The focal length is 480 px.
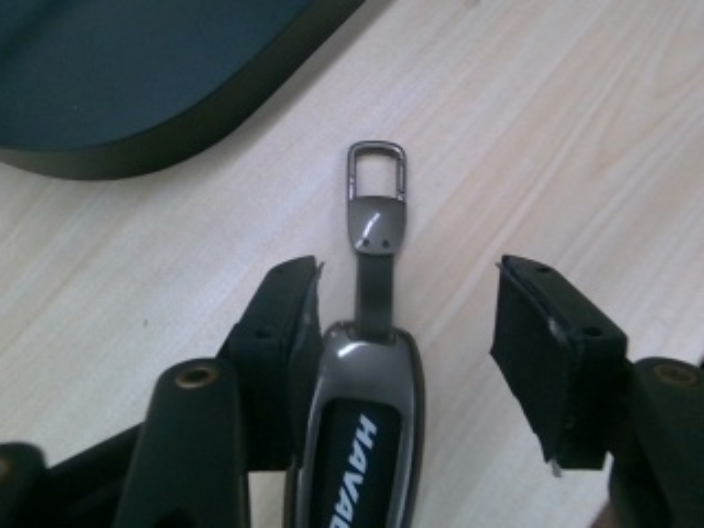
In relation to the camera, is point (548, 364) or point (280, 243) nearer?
point (548, 364)

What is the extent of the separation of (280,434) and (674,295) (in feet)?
0.532

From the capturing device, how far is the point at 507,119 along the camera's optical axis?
7.07 inches

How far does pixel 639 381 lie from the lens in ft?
0.220

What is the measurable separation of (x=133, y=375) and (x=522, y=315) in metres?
0.132

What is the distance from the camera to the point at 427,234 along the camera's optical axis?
17.2 cm

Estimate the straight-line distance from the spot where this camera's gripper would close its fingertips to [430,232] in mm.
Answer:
64

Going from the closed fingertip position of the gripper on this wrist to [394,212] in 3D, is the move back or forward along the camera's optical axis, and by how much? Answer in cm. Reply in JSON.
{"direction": "forward", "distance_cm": 5.1}

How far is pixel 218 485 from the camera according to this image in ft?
0.171

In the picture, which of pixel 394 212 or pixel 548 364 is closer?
pixel 548 364

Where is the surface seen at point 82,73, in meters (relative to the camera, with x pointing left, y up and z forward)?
(0.098, 0.069, 0.175)

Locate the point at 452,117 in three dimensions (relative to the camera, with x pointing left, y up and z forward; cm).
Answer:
(-3.8, 5.5, 17.9)

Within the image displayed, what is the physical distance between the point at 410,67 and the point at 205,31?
0.256ft

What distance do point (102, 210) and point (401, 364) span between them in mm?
116

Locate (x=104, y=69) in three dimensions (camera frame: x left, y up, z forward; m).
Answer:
(0.091, 0.071, 0.176)

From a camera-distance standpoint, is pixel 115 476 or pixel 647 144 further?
pixel 647 144

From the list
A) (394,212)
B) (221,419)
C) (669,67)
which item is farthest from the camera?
(669,67)

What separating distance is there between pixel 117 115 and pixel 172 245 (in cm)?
5.3

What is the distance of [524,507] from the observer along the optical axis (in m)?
0.160

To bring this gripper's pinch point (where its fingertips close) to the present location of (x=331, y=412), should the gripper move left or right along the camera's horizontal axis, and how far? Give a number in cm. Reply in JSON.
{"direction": "left", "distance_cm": 1.9}

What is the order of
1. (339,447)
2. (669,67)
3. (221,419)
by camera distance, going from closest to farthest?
(221,419)
(339,447)
(669,67)

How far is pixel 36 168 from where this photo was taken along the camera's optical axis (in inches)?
6.39

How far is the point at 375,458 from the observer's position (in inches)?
5.67

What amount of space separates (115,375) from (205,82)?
109mm

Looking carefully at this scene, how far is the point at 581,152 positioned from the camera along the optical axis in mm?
179

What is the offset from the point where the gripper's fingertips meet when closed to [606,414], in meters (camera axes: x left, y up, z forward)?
(-0.028, -0.016, -0.039)

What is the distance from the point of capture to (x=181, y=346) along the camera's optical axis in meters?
0.164
